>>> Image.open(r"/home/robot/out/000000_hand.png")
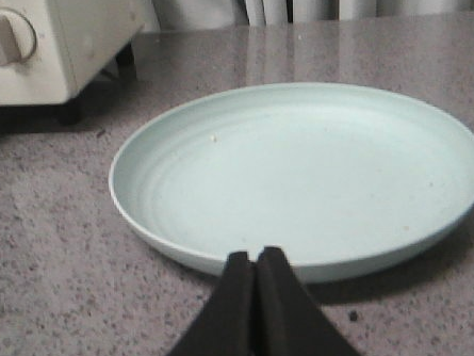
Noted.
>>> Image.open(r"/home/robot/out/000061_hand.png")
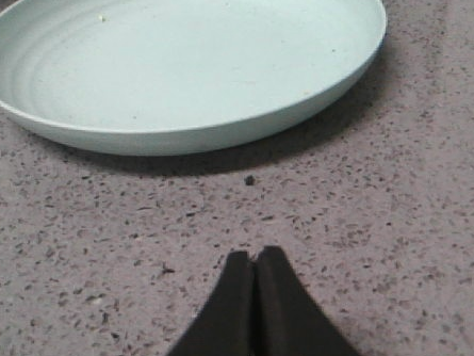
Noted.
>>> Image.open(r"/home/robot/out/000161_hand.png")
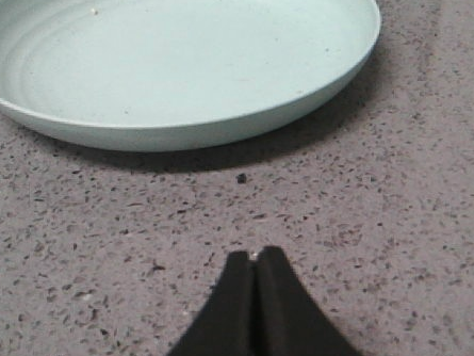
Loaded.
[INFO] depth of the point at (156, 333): 16 cm
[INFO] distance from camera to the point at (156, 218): 19 cm
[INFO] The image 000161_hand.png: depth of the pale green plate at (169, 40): 29 cm
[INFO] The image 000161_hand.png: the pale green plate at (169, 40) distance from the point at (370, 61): 11 cm
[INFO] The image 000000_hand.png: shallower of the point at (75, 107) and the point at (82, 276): the point at (82, 276)
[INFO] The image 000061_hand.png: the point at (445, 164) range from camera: 21 cm
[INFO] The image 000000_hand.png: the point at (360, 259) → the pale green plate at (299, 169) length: 12 cm
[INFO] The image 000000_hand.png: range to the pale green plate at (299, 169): 32 cm
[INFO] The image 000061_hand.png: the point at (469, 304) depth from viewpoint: 16 cm
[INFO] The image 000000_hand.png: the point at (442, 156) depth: 30 cm
